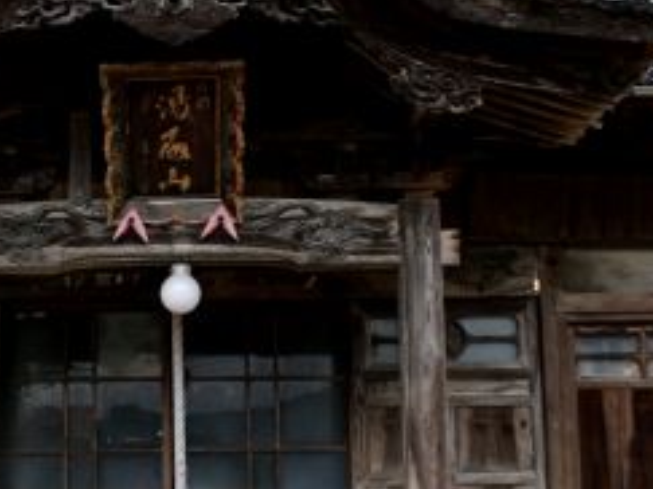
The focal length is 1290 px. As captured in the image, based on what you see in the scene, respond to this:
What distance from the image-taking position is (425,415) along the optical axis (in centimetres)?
738

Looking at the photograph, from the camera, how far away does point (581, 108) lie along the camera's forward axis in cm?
730

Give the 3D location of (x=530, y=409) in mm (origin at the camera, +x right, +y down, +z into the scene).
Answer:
(1431, 1174, 9381)

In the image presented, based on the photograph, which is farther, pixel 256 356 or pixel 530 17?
pixel 256 356

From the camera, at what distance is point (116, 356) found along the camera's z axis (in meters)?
9.26

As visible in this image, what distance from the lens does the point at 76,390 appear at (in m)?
9.21

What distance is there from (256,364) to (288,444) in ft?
2.04

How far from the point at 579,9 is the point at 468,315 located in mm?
3205

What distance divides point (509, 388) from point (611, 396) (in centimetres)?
80

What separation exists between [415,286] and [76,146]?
2.10m

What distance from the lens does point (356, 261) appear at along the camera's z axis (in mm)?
7353

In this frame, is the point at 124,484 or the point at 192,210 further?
the point at 124,484

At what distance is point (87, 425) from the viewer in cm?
918

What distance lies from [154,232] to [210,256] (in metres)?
0.34

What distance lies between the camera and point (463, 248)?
30.9 ft

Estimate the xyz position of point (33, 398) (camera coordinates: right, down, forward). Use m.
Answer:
(-2.12, 1.12, 9.17)

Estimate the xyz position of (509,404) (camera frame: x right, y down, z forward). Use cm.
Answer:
(128, 114, 935)

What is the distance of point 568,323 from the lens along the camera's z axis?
31.4ft

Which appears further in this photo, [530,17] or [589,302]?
[589,302]

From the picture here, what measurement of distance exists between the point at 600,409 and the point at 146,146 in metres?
4.20

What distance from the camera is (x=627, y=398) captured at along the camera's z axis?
31.6 feet
